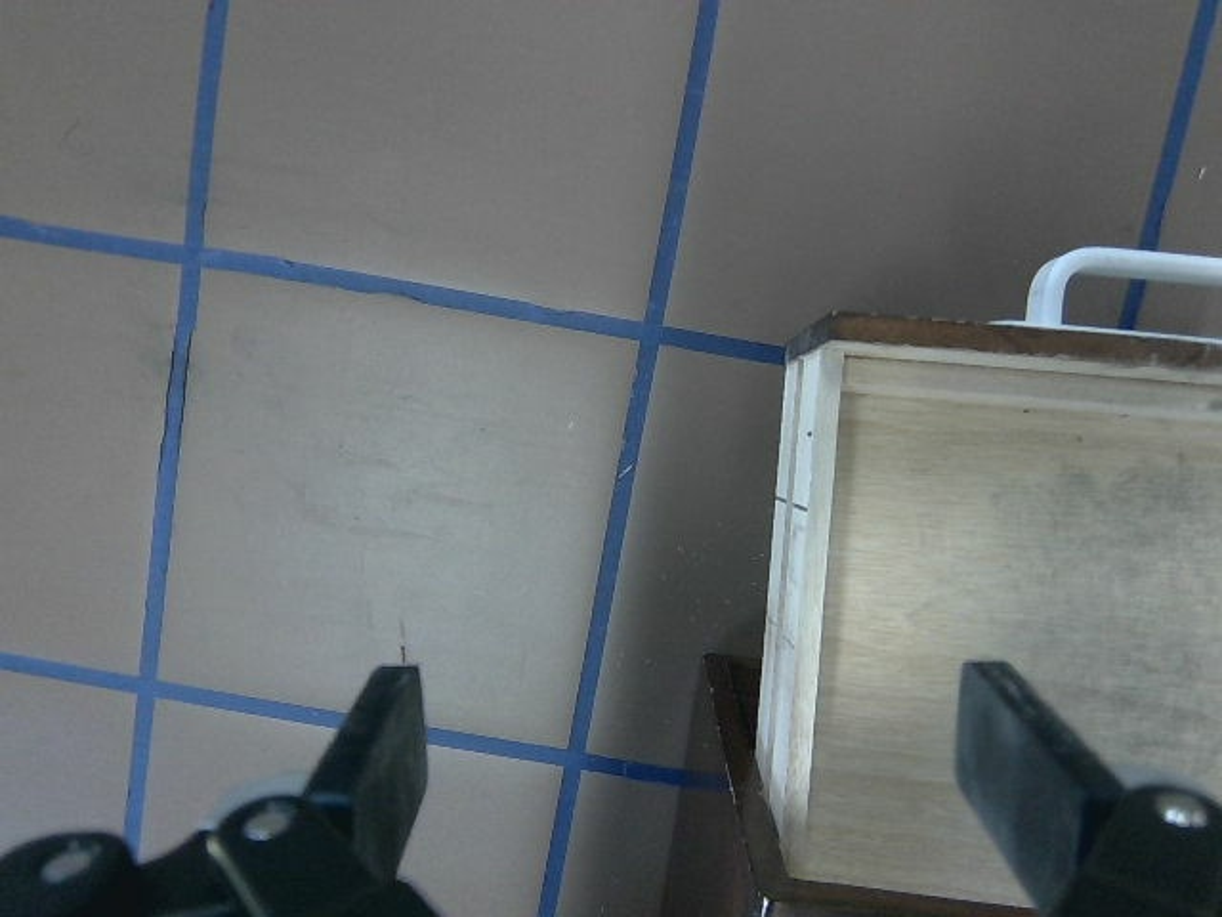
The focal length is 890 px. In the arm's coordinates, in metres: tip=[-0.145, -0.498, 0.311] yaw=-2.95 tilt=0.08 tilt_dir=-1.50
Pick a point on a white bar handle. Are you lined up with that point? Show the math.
White bar handle: pixel (1100, 262)
Spot straight below the gripper: (656, 453)
Gap right in the picture ≈ 0.178 m
Gap up in the picture ≈ 0.087 m
Picture right, in the arm's axes = (cos(yaw), sin(yaw)) = (cos(-2.95), sin(-2.95)) = (-0.982, -0.190)
Picture up, in the arm's axes = (-sin(yaw), cos(yaw)) = (0.190, -0.982)
Move = gap right * picture right + gap up * picture up = 0.178 * (-0.982, -0.190) + 0.087 * (0.190, -0.982) = (-0.158, -0.119) m
New position = tip + move = (-0.145, -0.498) + (-0.158, -0.119) = (-0.303, -0.617) m
Distance to move = sqrt((-0.158)^2 + (-0.119)^2) = 0.198 m
Lined up (within 0.02 m)? 0.198 >= 0.02, so no
